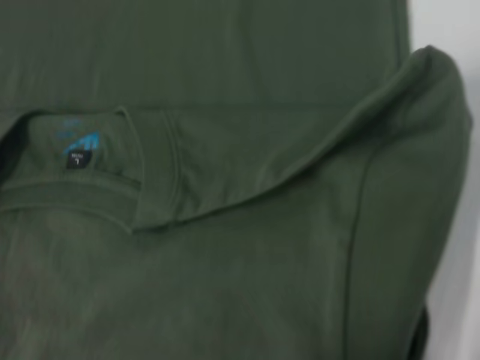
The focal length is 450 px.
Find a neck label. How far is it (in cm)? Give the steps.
Location: (79, 154)
Endpoints: (79, 148), (79, 168)
Apparent size = 168 - 148 = 20 px
Physical size ≈ 1.5 cm
Depth = focal length * physical size / apparent size = 450 * 1.5 / 20 = 33.8 cm
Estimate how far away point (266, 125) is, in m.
0.282
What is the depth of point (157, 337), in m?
0.262
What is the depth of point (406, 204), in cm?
22.9
